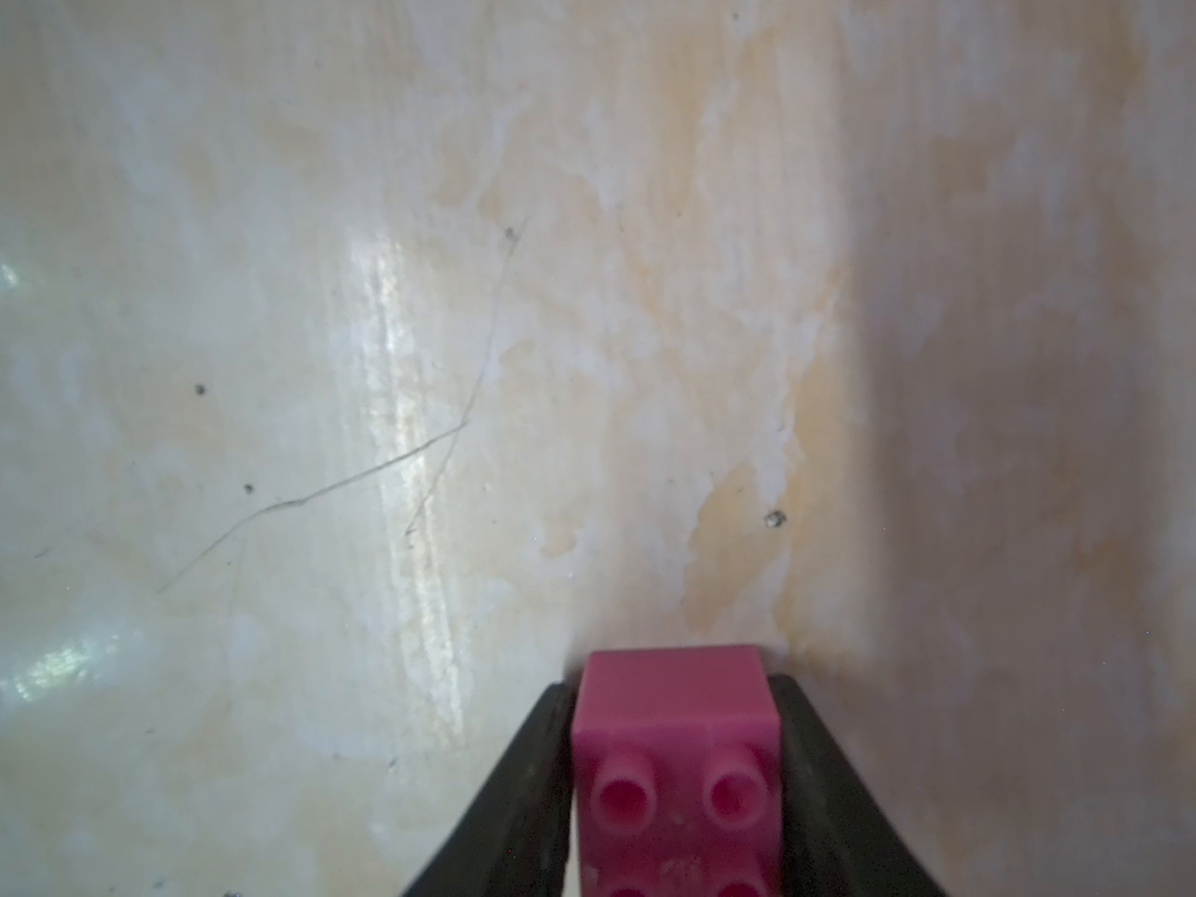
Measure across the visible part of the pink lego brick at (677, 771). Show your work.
True size: about 3.0 cm
Opposite edges: (575, 773), (779, 771)
Size in the image = sqrt((779 - 575)^2 + (773 - 771)^2) = 204 px
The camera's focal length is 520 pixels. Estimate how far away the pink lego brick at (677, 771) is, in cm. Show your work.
Depth = focal length * true size / size in the image = 520 * 3.0 / 204 = 7.6 cm
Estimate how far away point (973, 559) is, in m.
0.10
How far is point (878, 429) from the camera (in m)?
0.09
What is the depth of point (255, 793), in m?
0.10
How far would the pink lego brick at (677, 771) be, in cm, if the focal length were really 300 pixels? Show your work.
Depth = focal length * true size / size in the image = 300 * 3.0 / 204 = 4.4 cm
